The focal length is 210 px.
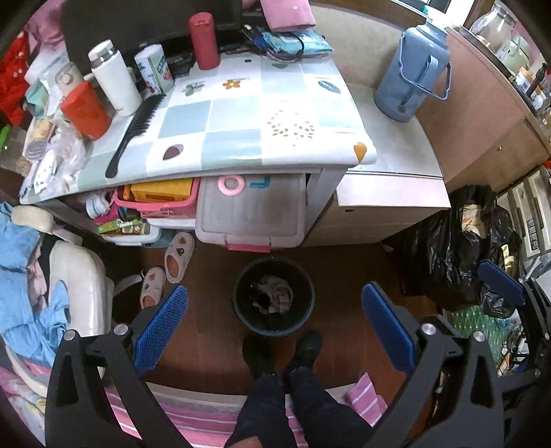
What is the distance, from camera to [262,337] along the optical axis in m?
0.87

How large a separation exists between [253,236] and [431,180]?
540mm

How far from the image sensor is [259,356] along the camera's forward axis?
2.562ft

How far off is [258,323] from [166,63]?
821 mm

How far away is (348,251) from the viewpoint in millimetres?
1015

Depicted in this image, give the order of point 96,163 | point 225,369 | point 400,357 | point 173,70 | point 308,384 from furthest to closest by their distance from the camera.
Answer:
point 225,369
point 308,384
point 173,70
point 96,163
point 400,357

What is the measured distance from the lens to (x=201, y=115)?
0.35 meters

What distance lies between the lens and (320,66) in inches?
16.43

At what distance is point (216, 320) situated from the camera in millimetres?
883

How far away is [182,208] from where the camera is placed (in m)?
0.52

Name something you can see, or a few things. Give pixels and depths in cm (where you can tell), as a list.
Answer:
- red cup (84, 110)
- black comb (135, 132): 33.5 cm
- tiled desk (241, 137): 32.5 cm
- black trash bag (461, 241)
- black round trash bin (273, 300): 86.5 cm
- blue thermos jug (412, 72): 36.5 cm

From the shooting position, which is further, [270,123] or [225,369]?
[225,369]

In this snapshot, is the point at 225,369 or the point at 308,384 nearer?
the point at 308,384

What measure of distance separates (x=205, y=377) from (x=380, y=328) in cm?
105.0

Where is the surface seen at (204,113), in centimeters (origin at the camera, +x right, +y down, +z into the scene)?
(-13.2, -21.0, 35.0)

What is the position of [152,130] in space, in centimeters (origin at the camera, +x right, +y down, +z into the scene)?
(-23.9, -18.4, 33.7)

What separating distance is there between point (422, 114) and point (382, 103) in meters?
0.18

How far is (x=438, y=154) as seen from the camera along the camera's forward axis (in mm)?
505
